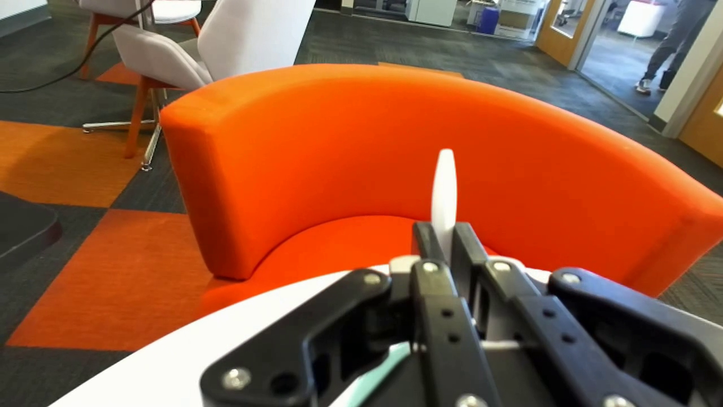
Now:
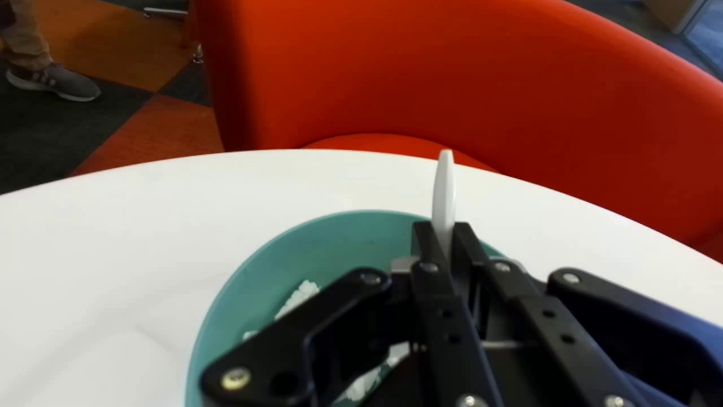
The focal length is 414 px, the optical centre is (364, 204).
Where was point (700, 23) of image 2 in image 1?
[588, 58]
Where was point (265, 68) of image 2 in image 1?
[239, 188]
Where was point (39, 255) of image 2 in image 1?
out of view
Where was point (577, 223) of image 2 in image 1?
hidden
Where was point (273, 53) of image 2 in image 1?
[244, 173]
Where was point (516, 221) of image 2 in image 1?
hidden
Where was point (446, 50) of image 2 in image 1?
[393, 138]
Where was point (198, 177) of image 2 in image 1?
[233, 331]
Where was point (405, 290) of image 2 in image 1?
on the gripper
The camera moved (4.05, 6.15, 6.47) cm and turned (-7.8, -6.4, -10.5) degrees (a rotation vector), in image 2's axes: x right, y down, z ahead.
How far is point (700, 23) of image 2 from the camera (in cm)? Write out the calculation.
Match in image 1: (588, 58)
Lens distortion: small
Without the rotation = (588, 58) rotated by (7.8, 6.4, 10.5) degrees = (699, 32)
Shift in y = 32 - 23 = 9 px, too small to triangulate
Depth ≈ 411.3 cm
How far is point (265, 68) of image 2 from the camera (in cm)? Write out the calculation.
Match in image 1: (239, 188)
Lens distortion: small
Without the rotation = (239, 188) rotated by (7.8, 6.4, 10.5) degrees = (296, 114)
Shift in y = 114 - 68 = 46 px
Pixels from centre = 114 - 204 = -90 px
Depth = (focal length · move down - pixels from centre · move ahead) / shift = (414 · 6.15 - (-90) · 6.47) / 46 = (2546.1 - (-582.3)) / 46 = 3128.4 / 46 = 68.0 cm
